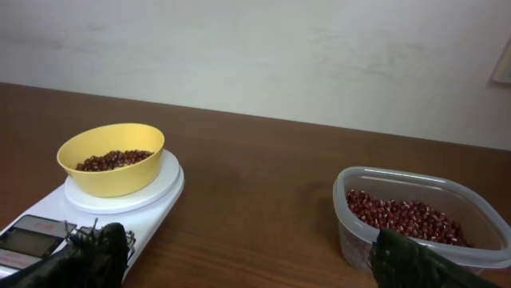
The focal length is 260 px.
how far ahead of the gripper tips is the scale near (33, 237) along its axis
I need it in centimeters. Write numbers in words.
thirteen centimetres
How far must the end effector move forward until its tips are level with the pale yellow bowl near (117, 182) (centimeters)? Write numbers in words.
seventeen centimetres
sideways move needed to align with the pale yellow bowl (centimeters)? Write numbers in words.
fifteen centimetres to the left
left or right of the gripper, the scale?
left
